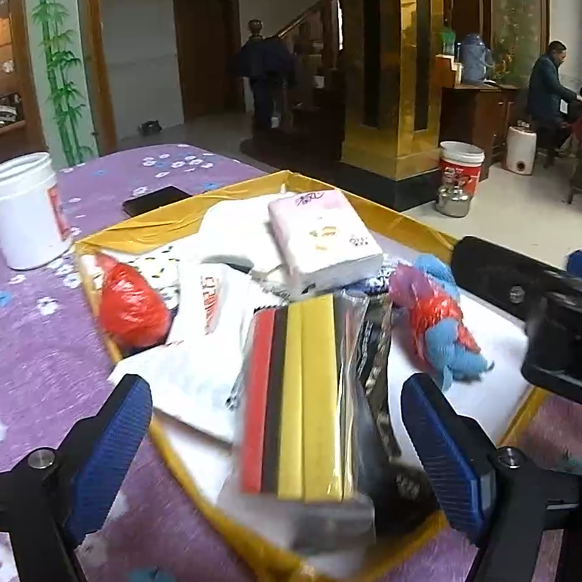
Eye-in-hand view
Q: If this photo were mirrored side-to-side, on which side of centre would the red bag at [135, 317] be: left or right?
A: Right.
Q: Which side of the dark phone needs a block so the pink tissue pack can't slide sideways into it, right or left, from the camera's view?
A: Right.
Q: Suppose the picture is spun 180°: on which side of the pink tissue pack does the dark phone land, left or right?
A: Right.
